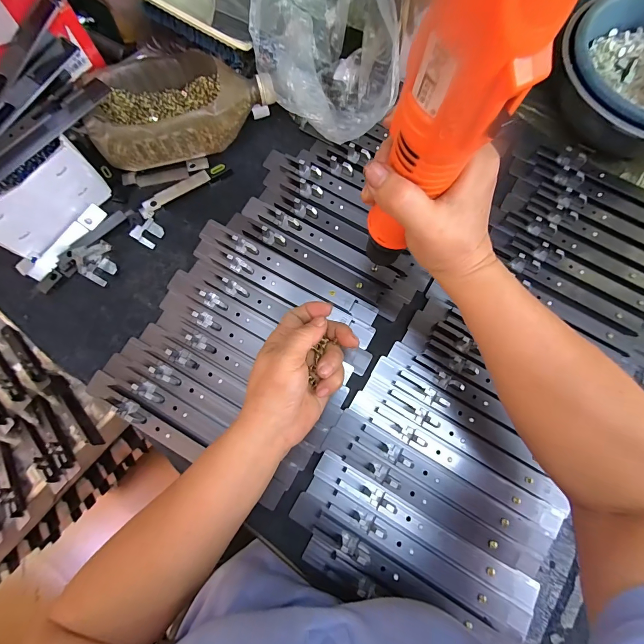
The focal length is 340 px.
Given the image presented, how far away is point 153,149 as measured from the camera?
36.8 centimetres

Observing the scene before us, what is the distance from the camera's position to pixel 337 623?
0.727ft

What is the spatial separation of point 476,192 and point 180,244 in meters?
0.312

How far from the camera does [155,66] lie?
1.263 feet

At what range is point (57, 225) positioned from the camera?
368 millimetres

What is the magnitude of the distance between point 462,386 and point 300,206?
0.255 m

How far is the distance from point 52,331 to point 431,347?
0.395 metres

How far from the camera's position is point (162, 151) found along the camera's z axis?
37.4 centimetres

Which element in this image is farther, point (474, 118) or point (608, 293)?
point (608, 293)

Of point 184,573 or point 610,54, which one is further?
point 610,54

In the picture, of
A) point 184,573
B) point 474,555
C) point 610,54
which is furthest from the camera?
point 610,54

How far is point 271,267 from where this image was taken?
35.9cm

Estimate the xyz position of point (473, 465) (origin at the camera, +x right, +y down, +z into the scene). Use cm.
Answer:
(14.0, 13.2, 30.9)

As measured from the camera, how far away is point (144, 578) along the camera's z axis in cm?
23.2

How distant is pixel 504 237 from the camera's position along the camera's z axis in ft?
1.266

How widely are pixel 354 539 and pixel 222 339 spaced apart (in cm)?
21.8

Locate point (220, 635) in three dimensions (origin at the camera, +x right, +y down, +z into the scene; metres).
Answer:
(-0.064, 0.197, 0.210)

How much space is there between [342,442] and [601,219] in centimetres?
38.4

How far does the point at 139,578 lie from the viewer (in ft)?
0.760

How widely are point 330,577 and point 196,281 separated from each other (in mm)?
310

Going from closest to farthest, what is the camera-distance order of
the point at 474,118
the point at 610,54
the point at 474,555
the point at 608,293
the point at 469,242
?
1. the point at 474,118
2. the point at 469,242
3. the point at 474,555
4. the point at 608,293
5. the point at 610,54

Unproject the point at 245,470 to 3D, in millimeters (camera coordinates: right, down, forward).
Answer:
(-56, 109, 246)

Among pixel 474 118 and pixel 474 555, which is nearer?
pixel 474 118
